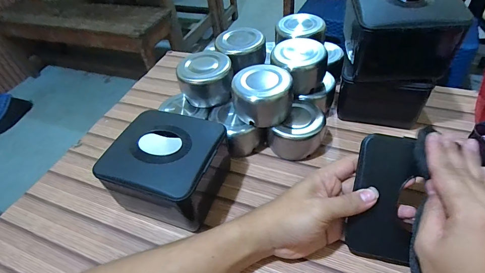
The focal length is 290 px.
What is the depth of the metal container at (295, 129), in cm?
42.0
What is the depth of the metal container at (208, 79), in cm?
43.1
